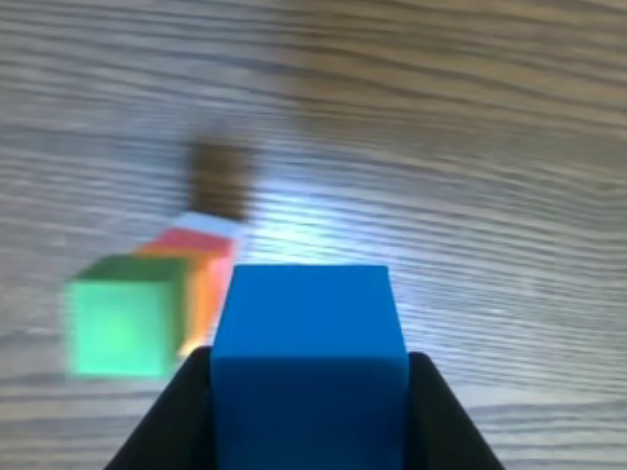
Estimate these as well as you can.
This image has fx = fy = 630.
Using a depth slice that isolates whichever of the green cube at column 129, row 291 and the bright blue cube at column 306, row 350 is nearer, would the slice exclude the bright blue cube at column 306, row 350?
No
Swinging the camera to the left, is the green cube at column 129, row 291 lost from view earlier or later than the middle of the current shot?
Later
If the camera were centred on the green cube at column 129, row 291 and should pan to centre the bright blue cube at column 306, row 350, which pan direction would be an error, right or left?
Left
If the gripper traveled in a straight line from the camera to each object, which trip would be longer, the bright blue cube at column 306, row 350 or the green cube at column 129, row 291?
The green cube
